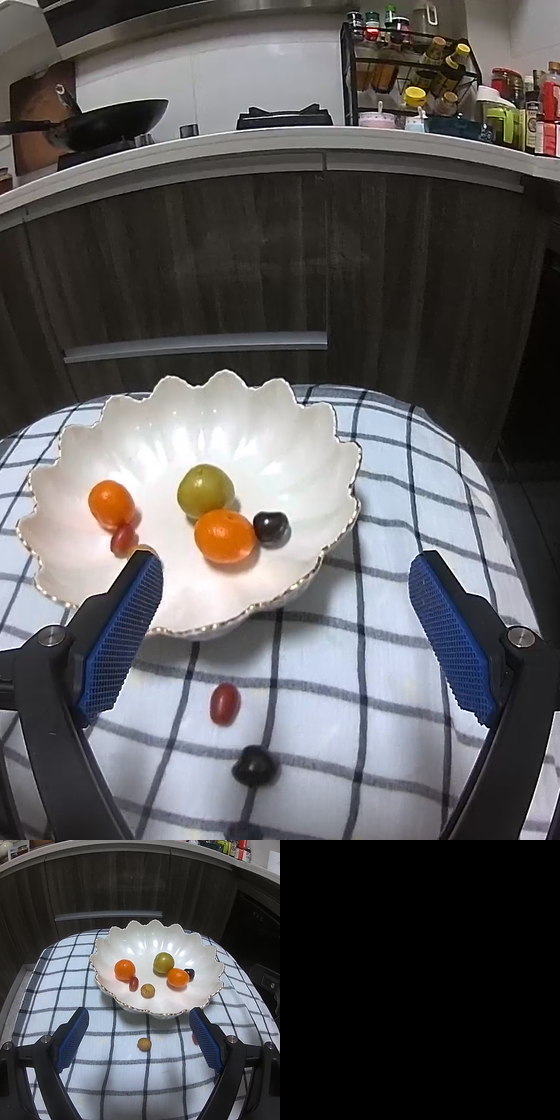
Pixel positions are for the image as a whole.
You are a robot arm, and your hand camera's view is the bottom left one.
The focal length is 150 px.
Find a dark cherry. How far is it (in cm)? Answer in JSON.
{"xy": [190, 973], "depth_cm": 32.0}
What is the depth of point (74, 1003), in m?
0.28
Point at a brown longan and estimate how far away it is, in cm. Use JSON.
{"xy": [147, 990], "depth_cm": 28.3}
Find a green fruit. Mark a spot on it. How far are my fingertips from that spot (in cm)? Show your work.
Where the fingertips would meet: pixel (138, 1008), depth ≈ 13.1 cm
Green fruit: pixel (163, 962), depth ≈ 31.4 cm
Forward = object depth - fingertip depth = 31.4 - 13.1 = 18.3 cm
Right of the fingertips ≈ 5.2 cm
Down from the fingertips ≈ -4.9 cm
Distance = sqrt(forward^2 + right^2 + down^2) = sqrt(18.3^2 + 5.2^2 + (-4.9)^2) = 19.6 cm
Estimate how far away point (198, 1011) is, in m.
0.10
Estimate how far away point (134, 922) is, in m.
0.39
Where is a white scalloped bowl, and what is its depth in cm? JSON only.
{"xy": [189, 942], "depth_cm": 37.5}
